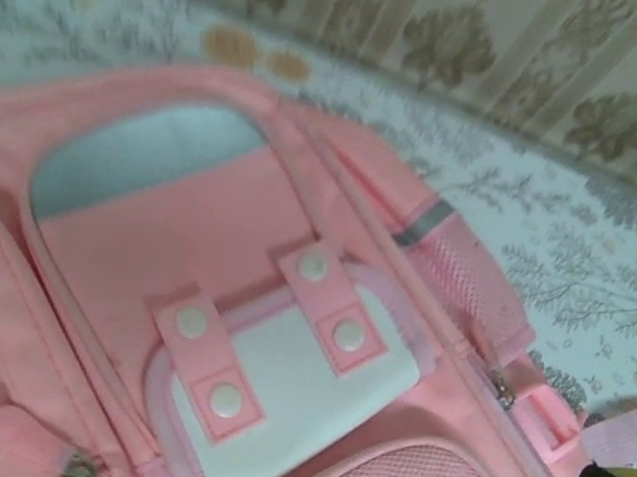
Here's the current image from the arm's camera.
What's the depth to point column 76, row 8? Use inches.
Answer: 14.6 inches
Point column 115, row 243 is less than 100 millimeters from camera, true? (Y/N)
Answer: N
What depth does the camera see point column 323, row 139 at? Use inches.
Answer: 12.2 inches
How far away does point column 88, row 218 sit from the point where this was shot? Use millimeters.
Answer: 229 millimeters
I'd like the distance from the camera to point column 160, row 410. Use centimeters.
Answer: 20.6 centimeters
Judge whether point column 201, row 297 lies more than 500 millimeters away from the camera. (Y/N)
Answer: N
